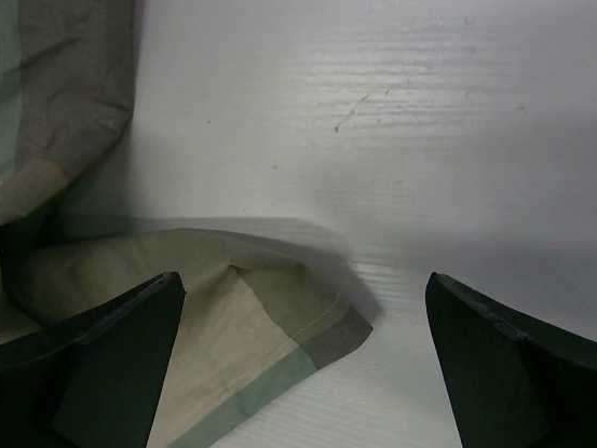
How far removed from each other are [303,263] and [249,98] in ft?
0.270

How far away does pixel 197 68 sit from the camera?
0.209 metres

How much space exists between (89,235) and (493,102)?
0.734 ft

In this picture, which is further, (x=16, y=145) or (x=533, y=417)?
(x=16, y=145)

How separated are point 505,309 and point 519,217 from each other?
0.263 ft

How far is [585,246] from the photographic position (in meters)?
0.163

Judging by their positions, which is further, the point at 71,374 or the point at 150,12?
the point at 150,12

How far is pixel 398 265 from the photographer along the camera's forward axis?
0.192 meters

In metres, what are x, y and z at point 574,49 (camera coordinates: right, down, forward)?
(0.100, -0.063, 0.151)

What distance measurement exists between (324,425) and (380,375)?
1.83 inches

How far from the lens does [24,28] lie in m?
0.207

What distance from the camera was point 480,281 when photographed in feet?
0.591

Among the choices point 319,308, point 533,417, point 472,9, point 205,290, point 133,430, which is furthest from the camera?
point 205,290

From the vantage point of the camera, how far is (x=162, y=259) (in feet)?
0.715

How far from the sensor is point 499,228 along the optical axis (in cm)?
17.3

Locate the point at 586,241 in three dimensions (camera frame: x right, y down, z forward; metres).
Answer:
(0.112, 0.007, 0.162)

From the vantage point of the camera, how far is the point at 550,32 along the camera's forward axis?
0.501 ft

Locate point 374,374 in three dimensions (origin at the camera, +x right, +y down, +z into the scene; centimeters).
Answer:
(3.7, 7.4, 20.8)

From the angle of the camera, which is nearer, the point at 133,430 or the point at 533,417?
the point at 533,417

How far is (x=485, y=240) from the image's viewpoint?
0.577 feet

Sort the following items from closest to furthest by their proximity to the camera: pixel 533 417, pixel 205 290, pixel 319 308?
1. pixel 533 417
2. pixel 319 308
3. pixel 205 290

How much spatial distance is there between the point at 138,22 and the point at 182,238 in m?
0.113

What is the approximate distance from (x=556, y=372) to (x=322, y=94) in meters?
0.148
